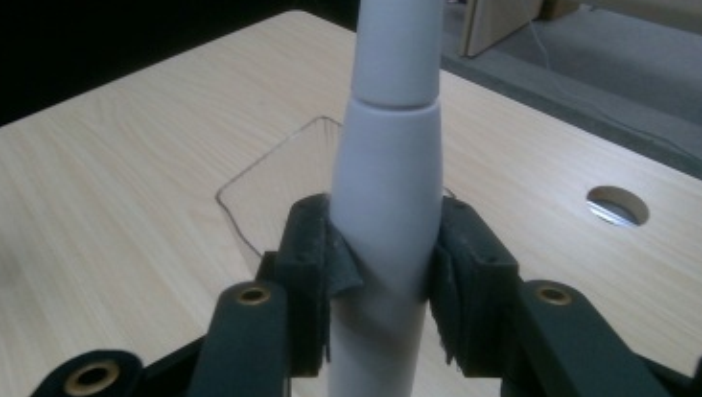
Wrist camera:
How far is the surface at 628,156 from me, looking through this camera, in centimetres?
41.5cm

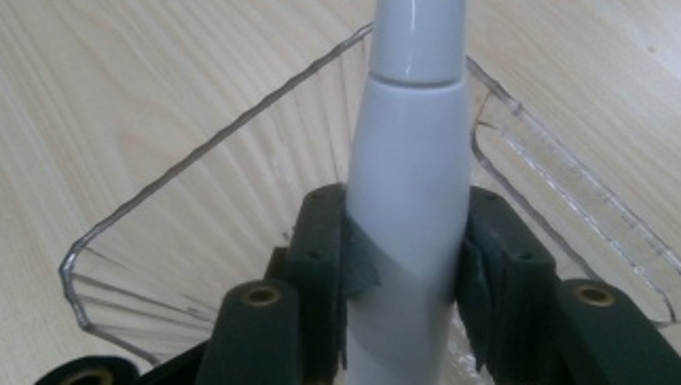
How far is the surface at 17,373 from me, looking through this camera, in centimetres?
18.7cm

